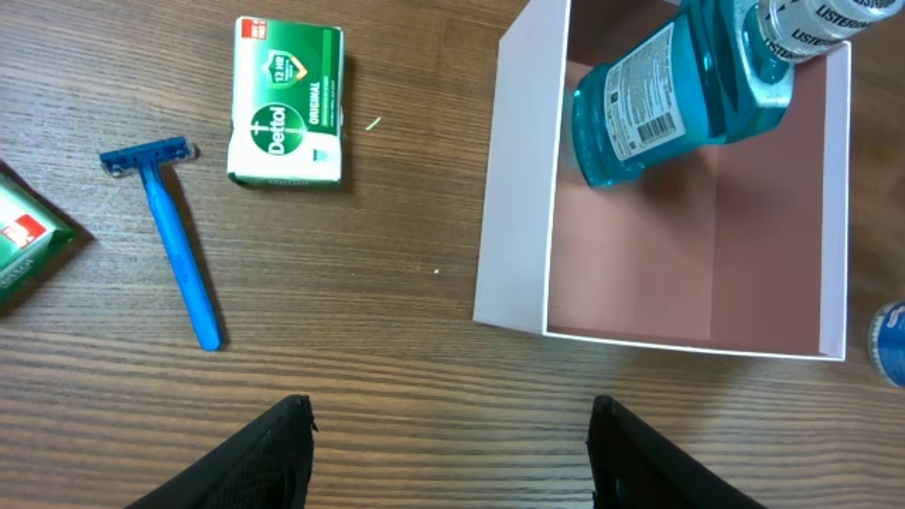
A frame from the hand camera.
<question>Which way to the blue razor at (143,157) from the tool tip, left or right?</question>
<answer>Should be left.</answer>
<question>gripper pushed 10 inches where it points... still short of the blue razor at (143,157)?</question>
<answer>nope</answer>
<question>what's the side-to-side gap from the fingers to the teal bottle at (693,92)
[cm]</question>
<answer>11.7 centimeters right or so.</answer>
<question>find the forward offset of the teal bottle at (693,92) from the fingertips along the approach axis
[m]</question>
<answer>Estimated 0.163 meters.</answer>
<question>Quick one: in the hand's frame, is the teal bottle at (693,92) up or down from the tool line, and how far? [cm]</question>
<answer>Go 4.6 centimeters up.</answer>
